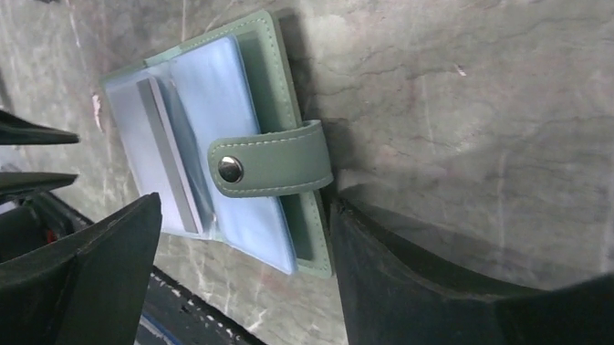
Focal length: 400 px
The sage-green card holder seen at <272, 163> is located 1.0 inches from the end effector's fingertips.
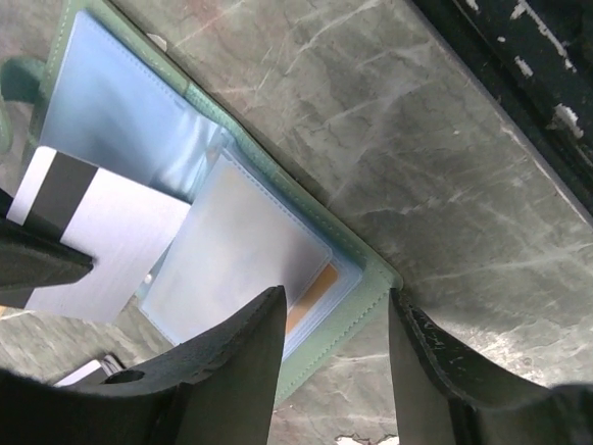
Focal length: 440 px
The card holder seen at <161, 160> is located 3.3 inches from the end effector's fingertips.
